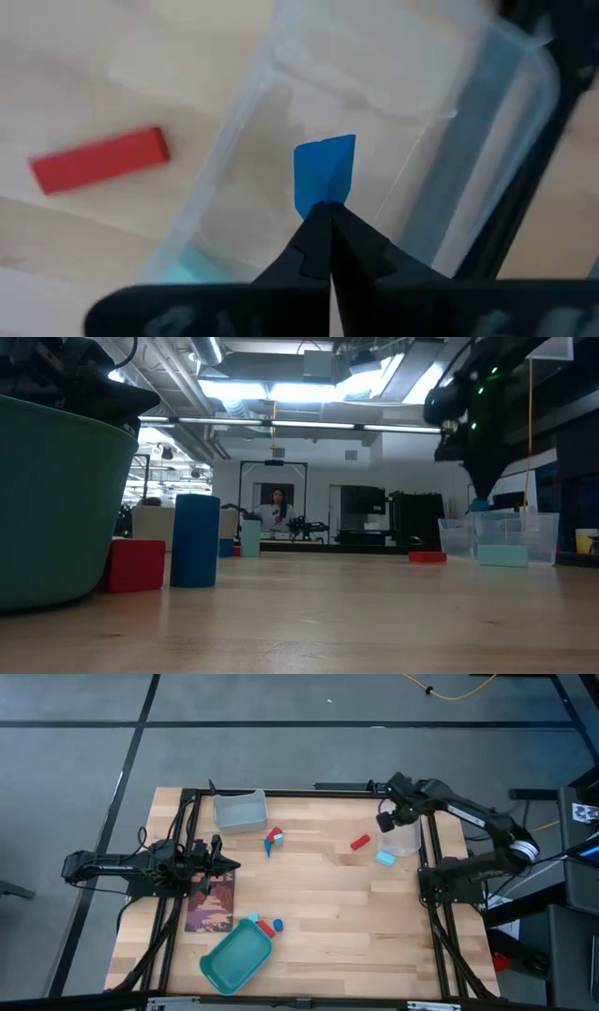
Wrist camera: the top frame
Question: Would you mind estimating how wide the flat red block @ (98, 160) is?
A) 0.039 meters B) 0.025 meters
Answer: B)

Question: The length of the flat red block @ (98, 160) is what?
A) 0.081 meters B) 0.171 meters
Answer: A)

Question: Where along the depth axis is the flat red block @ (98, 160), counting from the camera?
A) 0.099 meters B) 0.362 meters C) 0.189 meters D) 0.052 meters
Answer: C)

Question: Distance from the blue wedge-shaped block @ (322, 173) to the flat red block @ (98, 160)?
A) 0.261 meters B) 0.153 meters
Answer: B)

